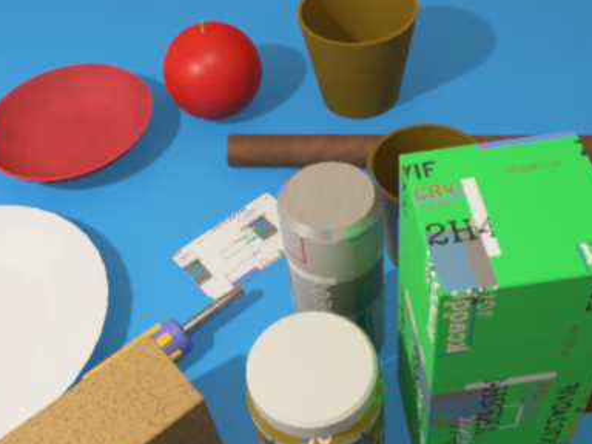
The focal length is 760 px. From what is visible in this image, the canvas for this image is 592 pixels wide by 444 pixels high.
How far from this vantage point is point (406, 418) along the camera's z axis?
43.5cm

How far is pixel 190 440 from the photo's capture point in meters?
0.403

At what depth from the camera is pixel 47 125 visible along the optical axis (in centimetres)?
63.1

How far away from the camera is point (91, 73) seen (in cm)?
64.0

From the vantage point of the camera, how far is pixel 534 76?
0.619 meters

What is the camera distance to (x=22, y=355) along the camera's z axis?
48.8cm

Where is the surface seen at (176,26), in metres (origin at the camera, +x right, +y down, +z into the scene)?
(-0.111, -0.181, 0.711)

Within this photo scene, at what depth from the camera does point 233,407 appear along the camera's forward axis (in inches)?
17.86

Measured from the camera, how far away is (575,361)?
0.312 meters
